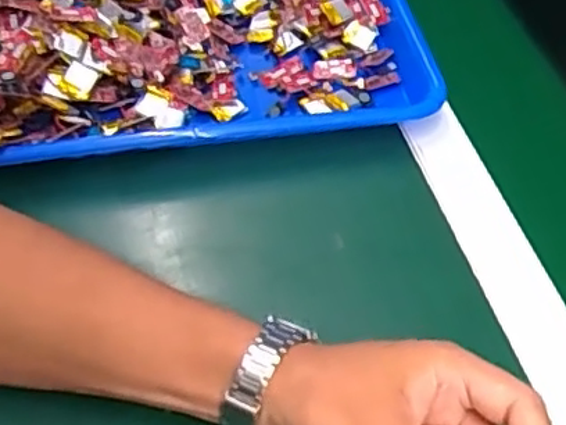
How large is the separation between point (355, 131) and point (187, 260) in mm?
146

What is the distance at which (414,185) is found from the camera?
49.2 cm

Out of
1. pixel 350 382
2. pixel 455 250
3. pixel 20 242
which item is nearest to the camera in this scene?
pixel 350 382

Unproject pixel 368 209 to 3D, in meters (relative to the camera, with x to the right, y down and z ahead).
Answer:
(0.053, -0.002, 0.487)

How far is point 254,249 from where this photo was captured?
0.46 meters

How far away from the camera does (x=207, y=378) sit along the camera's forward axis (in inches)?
14.04

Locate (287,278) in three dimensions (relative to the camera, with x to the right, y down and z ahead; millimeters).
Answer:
(3, 37, 452)

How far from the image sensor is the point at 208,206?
48.6 cm

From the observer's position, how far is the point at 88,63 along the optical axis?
1.657 ft

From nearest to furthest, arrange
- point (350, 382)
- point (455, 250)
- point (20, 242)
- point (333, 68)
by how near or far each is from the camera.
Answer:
point (350, 382)
point (20, 242)
point (455, 250)
point (333, 68)

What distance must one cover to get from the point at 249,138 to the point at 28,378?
198mm

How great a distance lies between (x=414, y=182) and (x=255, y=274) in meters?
0.12

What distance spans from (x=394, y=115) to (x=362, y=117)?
0.02 m

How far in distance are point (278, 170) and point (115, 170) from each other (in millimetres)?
102

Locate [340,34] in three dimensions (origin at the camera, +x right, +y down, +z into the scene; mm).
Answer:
(41, -127, 558)

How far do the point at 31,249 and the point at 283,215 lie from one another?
6.29 inches

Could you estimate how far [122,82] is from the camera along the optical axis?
512 millimetres

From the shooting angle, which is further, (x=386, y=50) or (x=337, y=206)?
(x=386, y=50)

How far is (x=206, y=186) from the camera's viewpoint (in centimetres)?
49.9

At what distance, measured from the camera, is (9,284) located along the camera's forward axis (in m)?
0.36

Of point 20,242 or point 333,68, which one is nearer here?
point 20,242

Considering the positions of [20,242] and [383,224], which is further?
[383,224]

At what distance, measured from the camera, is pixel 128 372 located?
35.9 centimetres
